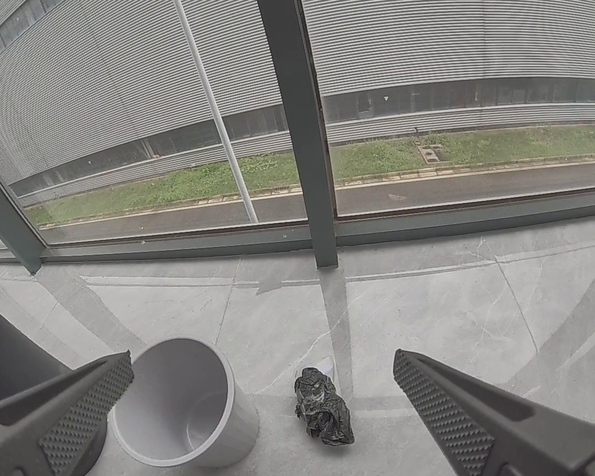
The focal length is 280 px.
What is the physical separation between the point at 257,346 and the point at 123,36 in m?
0.870

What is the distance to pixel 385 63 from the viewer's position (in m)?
0.568

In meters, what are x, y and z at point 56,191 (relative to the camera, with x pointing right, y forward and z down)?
(-0.982, 0.889, -0.176)

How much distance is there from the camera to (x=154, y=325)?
0.774m

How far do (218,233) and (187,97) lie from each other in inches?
18.95

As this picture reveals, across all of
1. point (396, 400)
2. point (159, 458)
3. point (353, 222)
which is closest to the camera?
point (159, 458)

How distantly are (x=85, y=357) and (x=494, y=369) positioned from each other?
110.8cm

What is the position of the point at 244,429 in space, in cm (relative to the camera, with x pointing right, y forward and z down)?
(-8.6, 45.2, 34.8)

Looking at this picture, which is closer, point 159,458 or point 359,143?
point 159,458

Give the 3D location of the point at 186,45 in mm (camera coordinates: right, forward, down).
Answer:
(-258, 554, -466)

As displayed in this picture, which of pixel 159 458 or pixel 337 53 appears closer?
pixel 159 458

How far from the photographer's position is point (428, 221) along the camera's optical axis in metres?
0.812

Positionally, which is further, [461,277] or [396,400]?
[461,277]

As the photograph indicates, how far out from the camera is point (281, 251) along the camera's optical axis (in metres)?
0.913

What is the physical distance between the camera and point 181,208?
921 mm

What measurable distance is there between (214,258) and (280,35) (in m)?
0.723

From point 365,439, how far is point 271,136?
0.739 metres

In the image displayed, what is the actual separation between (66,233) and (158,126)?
84.0cm

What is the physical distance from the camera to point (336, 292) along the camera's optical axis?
2.509ft

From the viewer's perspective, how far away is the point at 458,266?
73.5 cm

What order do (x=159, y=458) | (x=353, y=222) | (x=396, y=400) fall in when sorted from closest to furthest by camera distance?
(x=159, y=458)
(x=396, y=400)
(x=353, y=222)

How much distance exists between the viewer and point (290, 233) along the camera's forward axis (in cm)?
90.4

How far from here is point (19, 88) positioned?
0.580m
